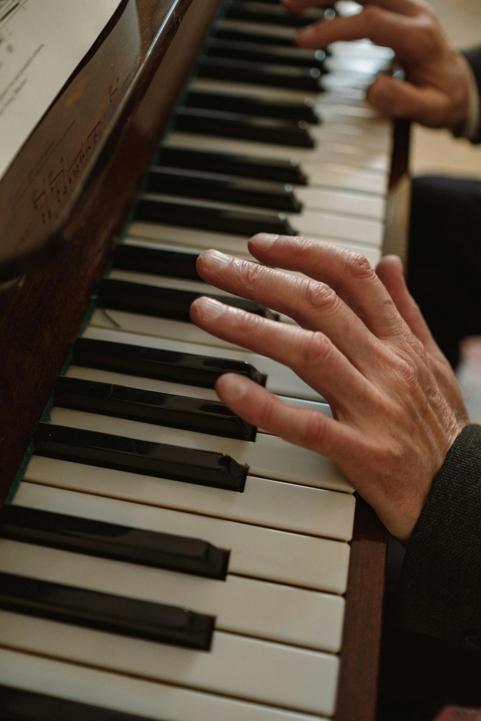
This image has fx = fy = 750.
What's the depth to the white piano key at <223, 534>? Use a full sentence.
The white piano key at <223, 534> sits 32cm from the camera.
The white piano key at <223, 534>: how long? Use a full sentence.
End to end, the white piano key at <223, 534> spans about 14cm.
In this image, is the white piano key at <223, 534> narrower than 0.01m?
No
